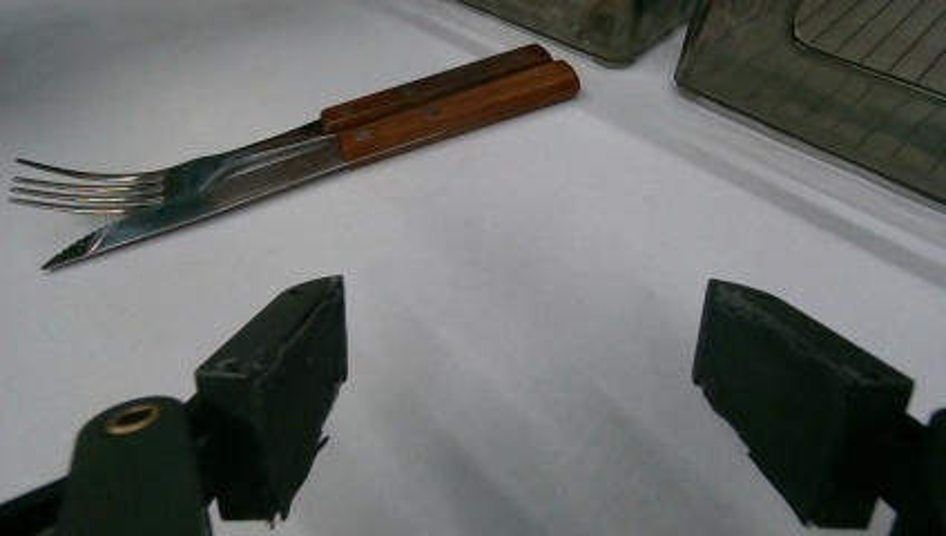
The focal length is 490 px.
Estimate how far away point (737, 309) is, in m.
0.08
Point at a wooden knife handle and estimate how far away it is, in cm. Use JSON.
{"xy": [355, 112], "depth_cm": 18.6}
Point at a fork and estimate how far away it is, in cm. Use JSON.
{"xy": [103, 195], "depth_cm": 18.4}
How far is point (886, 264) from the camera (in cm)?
14.1
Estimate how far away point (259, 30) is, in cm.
25.5
